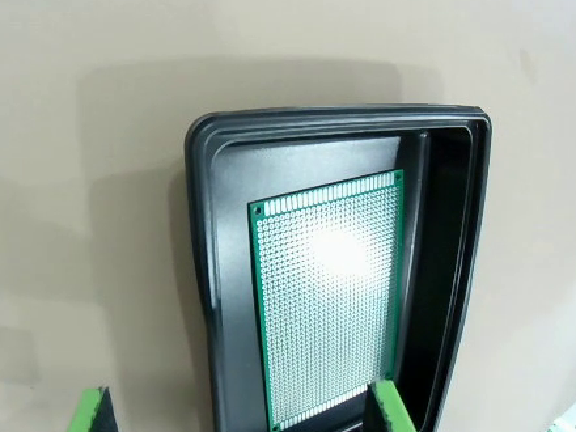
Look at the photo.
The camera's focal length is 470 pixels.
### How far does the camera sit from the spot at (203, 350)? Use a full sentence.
The distance from the camera to the spot at (203, 350) is 18.6 centimetres.

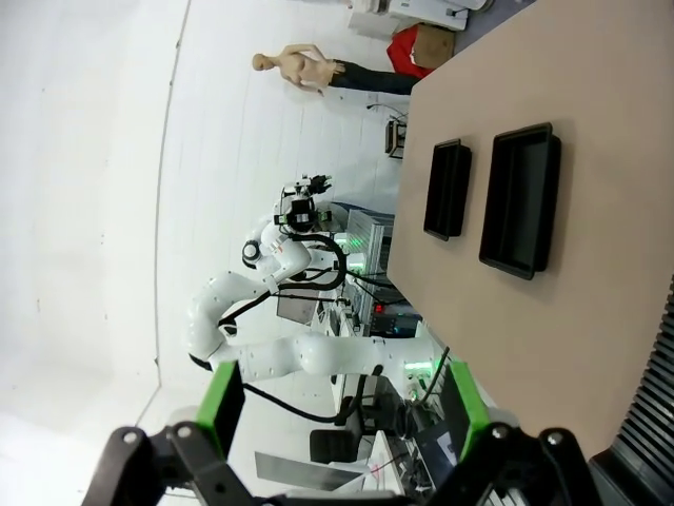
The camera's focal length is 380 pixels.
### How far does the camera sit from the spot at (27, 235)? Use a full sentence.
The distance from the camera to the spot at (27, 235) is 341.9 centimetres.

